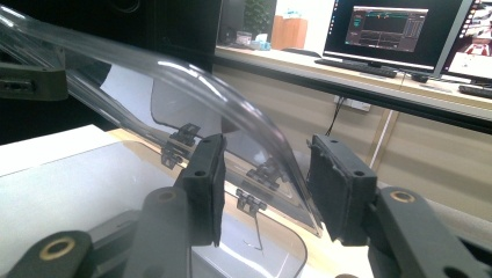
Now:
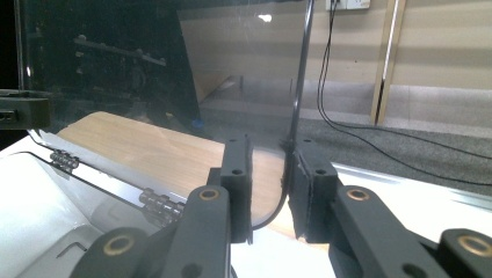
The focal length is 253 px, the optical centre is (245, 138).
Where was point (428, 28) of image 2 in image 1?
[412, 142]
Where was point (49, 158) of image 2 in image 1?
[160, 151]
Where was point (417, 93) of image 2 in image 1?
hidden
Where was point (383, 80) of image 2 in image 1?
hidden
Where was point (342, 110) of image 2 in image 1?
hidden
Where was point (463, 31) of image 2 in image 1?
[438, 153]
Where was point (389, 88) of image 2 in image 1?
hidden
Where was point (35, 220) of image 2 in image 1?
[114, 193]
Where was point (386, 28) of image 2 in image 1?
[379, 131]
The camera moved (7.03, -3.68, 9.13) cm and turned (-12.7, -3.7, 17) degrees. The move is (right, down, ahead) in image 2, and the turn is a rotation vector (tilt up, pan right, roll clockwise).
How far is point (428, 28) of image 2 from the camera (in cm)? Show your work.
Same point in image 1: (412, 142)
Lens distortion: small
With the camera's turn undone = (412, 142) rotated by (12.7, 3.7, -17) degrees = (429, 28)
Shift in x = 429 - 428 = 1 px, too small to triangulate
Depth by eye: about 96.8 cm
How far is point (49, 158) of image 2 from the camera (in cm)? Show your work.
Same point in image 1: (160, 151)
Lens distortion: small
With the camera's turn undone = (160, 151) rotated by (12.7, 3.7, -17) degrees = (177, 117)
Shift in x = 177 - 49 = 128 px
Pixels from centre = 177 - 245 = -68 px
Depth = (focal length * move right - pixels from centre * move ahead) / shift = (253 * 7.03 - (-68) * 9.13) / 128 = (1778.59 - (-620.84)) / 128 = 2399.43 / 128 = 18.7 cm
